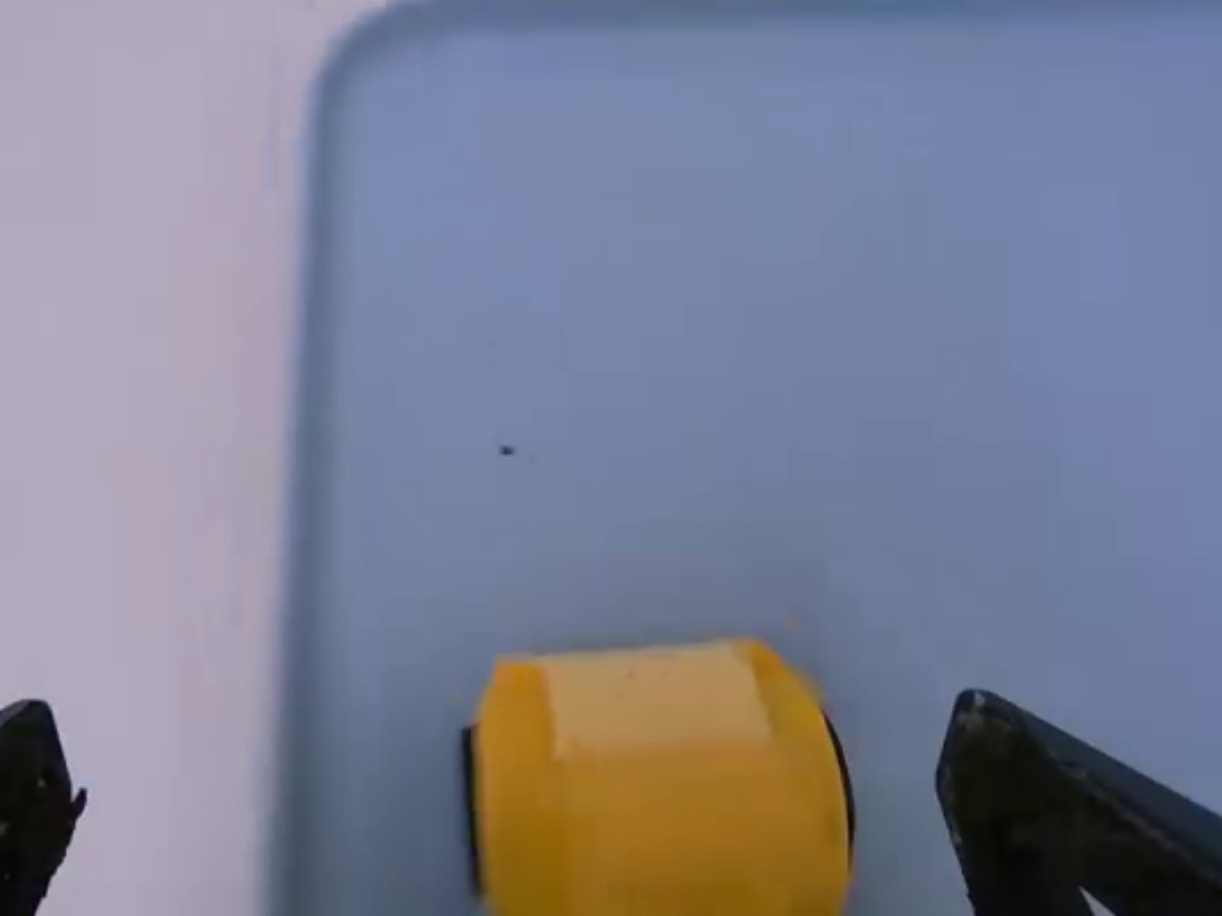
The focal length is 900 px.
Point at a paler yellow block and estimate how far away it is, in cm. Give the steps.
Location: (661, 791)
Opposite edges: (473, 798), (846, 798)
Size in the image = 846 - 473 = 373 px
True size: about 5.6 cm
Distance = focal length * true size / size in the image = 900 * 5.6 / 373 = 13.5 cm
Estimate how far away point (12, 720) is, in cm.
8.7
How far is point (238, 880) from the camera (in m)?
0.170
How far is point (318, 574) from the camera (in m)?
0.190
